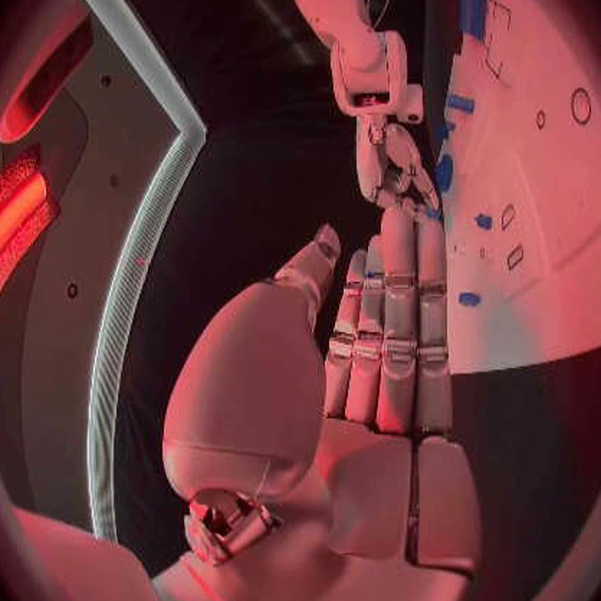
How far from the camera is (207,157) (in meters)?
1.17

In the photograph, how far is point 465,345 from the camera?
0.670ft

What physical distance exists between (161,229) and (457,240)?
4.867 ft

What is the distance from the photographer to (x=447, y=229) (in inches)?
11.88

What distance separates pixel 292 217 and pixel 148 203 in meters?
1.07

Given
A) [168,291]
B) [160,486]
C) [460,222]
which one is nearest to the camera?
[460,222]

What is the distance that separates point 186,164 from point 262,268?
1.12 meters

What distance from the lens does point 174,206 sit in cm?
113.0

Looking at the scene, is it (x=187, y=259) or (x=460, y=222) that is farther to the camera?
(x=187, y=259)

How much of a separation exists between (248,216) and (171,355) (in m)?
0.63

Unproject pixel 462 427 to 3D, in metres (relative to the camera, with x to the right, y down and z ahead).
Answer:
(0.204, 0.129, 0.177)

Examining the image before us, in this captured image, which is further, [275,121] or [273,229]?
[275,121]

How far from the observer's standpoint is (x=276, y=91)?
1.03 meters

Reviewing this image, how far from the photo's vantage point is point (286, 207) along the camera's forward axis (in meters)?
0.81

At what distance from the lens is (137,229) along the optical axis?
100.2 centimetres

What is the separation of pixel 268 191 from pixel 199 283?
469 mm

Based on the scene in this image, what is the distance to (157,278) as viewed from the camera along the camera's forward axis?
0.97m

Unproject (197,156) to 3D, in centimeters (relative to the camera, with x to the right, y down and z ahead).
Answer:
(-79.0, -88.3, 124.0)

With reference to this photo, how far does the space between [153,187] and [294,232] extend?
1142 mm

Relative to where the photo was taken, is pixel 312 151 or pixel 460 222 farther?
pixel 312 151

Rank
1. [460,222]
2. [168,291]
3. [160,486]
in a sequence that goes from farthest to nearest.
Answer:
[168,291] > [160,486] > [460,222]

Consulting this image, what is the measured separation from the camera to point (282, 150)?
926 mm

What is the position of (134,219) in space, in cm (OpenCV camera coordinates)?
(-110.4, -43.1, 99.7)
